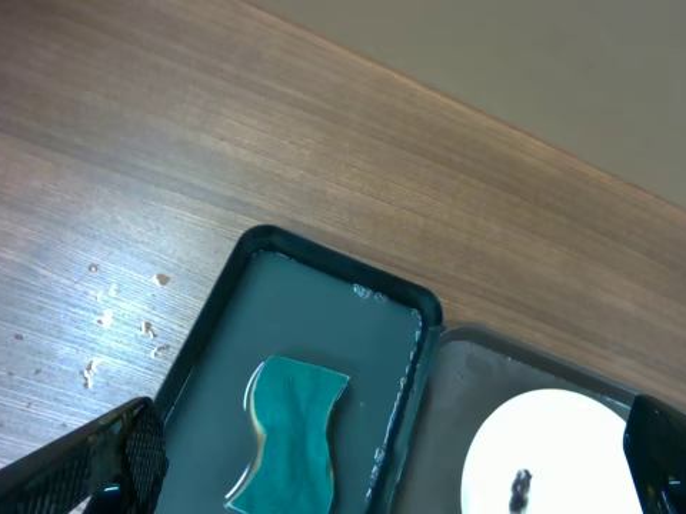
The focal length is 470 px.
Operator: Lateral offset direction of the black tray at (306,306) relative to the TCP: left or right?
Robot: left
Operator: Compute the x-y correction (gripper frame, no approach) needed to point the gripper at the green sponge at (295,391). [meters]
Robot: 0.078 meters to the left, 0.182 meters down
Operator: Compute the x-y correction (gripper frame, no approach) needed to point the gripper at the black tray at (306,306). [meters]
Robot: 0.079 meters to the left, 0.150 meters down
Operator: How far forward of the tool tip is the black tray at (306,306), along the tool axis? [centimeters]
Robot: around 28.3 centimeters
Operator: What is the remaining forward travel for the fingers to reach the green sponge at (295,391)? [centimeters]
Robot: around 20.9 centimeters
